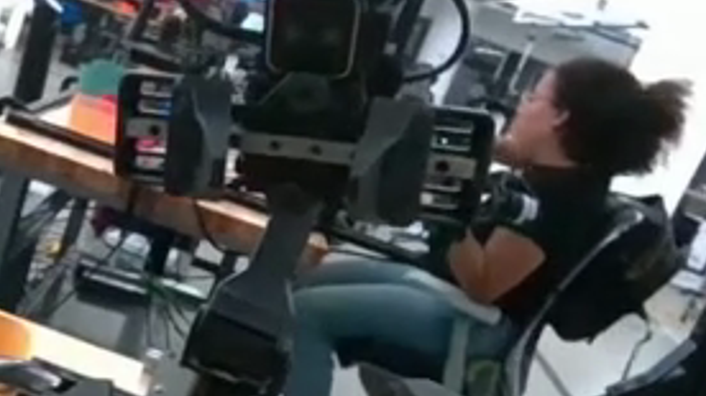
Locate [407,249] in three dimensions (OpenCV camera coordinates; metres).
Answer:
(0.123, 0.126, 2.054)

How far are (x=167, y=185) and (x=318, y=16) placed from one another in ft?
0.36

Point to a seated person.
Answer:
(569, 169)

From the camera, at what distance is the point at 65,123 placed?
6.265 feet

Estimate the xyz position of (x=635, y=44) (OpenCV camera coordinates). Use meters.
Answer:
(1.663, -0.911, 5.539)

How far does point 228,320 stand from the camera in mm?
683

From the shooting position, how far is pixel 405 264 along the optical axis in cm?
207.4

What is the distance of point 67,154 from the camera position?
1693 mm

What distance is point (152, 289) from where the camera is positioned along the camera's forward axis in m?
2.75

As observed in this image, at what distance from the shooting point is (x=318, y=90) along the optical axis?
427 mm

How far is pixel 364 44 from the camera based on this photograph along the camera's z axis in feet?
1.42

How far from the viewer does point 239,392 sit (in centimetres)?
70.8
